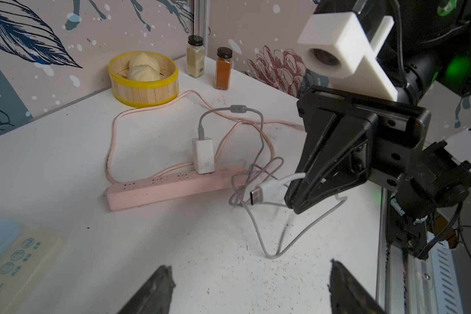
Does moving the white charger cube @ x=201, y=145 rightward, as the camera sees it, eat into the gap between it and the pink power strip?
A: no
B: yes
A: no

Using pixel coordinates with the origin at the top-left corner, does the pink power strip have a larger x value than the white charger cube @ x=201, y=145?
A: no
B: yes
A: no

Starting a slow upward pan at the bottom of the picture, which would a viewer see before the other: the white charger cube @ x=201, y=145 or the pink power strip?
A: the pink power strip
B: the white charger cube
A: the pink power strip

